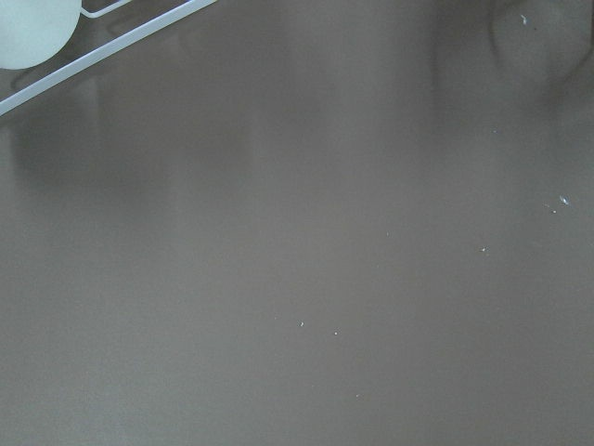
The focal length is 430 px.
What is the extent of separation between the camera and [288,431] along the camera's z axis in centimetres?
33.9

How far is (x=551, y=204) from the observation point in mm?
332

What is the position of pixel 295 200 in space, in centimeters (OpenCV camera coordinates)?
(-0.1, -2.0, 33.3)

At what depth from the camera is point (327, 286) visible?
33.5cm

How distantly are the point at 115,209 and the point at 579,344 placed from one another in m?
0.376

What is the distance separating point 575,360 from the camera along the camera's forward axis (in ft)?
1.106

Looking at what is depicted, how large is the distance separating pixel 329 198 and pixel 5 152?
0.253m

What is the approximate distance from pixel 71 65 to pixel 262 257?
0.204 metres

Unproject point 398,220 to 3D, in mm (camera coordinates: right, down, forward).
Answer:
(78, -4, 333)

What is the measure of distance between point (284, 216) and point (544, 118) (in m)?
0.213

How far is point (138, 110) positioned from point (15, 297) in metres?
0.175

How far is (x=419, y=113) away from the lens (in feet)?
1.082

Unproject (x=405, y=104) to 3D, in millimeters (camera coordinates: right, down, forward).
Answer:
(82, -92, 330)

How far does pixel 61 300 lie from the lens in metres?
0.335

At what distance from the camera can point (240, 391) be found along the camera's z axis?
33.8 cm

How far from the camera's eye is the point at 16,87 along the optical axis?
329mm

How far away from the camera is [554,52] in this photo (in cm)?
32.8

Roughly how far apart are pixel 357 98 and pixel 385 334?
183 mm
